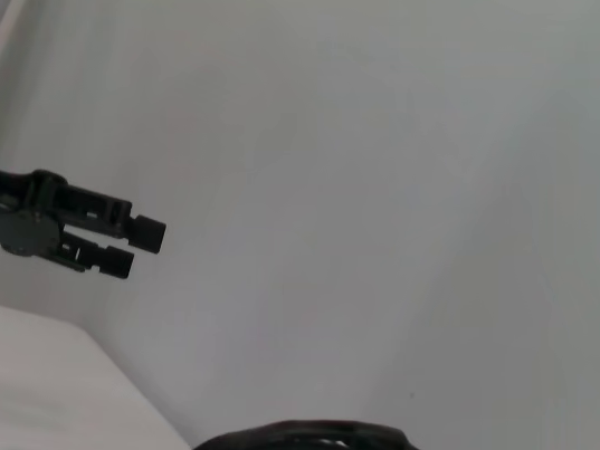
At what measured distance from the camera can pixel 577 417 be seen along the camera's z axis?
43.1cm

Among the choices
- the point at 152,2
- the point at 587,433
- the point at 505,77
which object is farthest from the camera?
the point at 152,2

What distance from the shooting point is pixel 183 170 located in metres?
0.763

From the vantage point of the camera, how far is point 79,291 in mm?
838

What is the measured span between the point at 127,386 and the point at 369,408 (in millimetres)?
291

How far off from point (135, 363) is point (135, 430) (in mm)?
138

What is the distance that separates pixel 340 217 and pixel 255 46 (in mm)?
238

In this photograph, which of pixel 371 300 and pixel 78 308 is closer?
pixel 371 300

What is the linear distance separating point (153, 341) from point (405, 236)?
1.058 feet

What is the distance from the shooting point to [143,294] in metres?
0.762

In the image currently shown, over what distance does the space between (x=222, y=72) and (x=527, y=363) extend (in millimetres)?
465

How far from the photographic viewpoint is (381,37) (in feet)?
2.043

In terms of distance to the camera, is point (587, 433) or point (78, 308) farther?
point (78, 308)

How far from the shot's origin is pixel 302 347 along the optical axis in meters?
0.599

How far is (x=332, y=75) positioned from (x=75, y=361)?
39.4cm

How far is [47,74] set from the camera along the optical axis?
104.9cm

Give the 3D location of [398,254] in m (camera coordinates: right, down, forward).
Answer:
(0.082, 0.024, 0.557)

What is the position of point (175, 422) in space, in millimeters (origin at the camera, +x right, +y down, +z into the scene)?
(-123, 196, 674)

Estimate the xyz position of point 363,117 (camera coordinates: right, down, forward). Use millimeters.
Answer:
(58, -97, 614)

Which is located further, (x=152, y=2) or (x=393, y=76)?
(x=152, y=2)

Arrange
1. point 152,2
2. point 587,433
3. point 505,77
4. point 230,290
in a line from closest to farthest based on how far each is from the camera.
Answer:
1. point 587,433
2. point 505,77
3. point 230,290
4. point 152,2

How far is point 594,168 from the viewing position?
0.462 metres

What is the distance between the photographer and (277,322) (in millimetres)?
626
